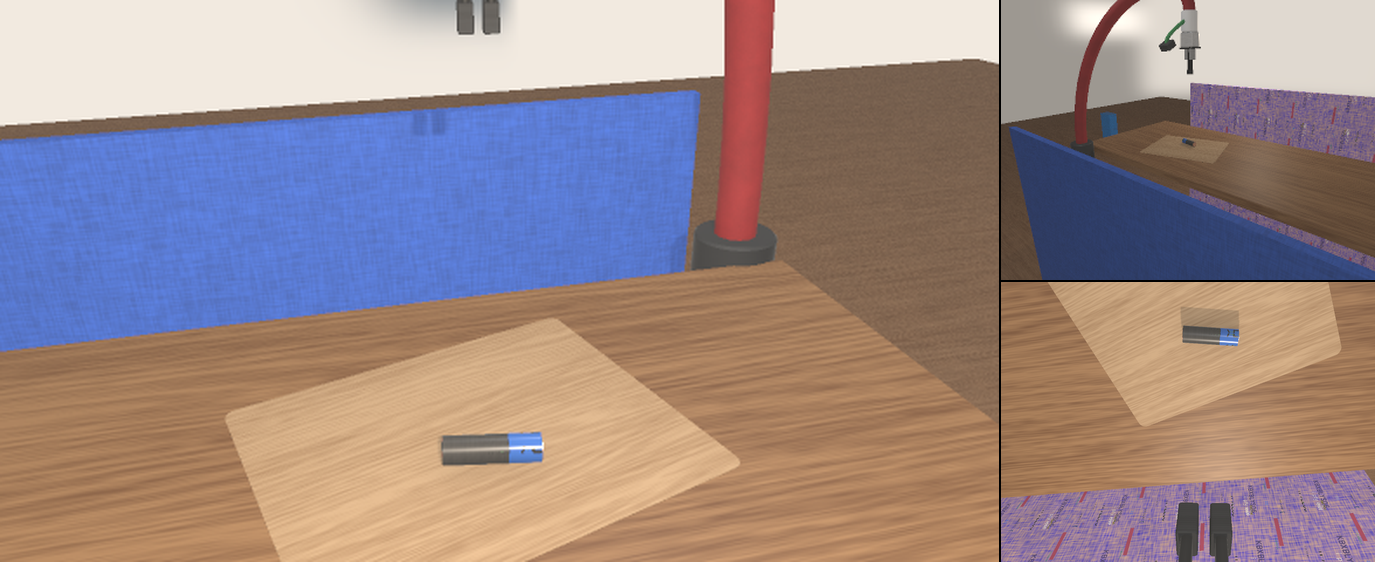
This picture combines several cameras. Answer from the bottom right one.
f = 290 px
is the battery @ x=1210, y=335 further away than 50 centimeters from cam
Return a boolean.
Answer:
false
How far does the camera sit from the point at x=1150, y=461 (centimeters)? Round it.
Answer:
50 centimeters
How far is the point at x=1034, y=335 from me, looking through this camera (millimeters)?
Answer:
401 millimeters
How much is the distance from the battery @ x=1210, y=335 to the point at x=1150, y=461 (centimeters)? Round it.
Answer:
24 centimeters
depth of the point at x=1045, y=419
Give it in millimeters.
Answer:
470 millimeters
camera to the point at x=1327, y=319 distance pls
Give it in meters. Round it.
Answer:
0.36 meters
